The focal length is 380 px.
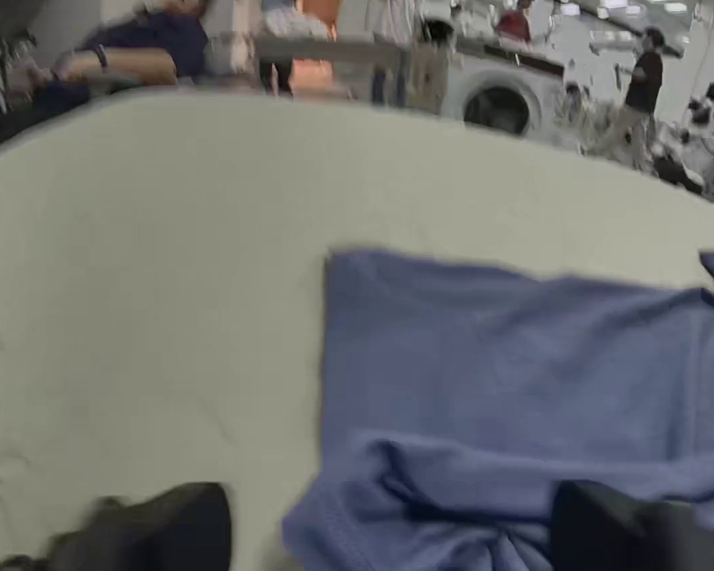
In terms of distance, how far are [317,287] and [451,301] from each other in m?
0.093

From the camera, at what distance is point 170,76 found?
1055 mm

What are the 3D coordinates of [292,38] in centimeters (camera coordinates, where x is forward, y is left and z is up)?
(161.8, 33.6, 121.8)

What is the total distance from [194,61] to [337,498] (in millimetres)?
1515

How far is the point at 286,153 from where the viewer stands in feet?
1.603

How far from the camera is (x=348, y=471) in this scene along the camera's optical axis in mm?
144

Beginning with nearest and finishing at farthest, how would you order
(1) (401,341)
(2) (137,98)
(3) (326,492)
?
(3) (326,492) < (1) (401,341) < (2) (137,98)

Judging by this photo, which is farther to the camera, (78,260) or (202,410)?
(78,260)

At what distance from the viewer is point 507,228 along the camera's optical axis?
0.377 m

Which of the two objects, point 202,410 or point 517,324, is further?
point 517,324

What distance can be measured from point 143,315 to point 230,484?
5.12 inches

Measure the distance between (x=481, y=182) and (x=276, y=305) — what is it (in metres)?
0.365

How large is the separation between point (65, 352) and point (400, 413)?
0.204m

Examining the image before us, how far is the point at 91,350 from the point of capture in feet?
0.636

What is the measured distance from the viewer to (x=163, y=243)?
0.947 ft

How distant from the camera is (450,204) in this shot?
16.06 inches

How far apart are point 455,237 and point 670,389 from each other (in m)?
0.226

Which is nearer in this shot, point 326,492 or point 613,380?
point 326,492

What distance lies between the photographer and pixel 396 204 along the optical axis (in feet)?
1.280

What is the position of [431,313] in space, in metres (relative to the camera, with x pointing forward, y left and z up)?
(0.243, -0.048, -0.018)

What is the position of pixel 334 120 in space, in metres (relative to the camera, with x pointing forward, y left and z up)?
(0.679, 0.046, 0.311)

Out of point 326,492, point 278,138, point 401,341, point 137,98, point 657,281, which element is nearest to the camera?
point 326,492

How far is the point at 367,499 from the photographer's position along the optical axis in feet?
0.462
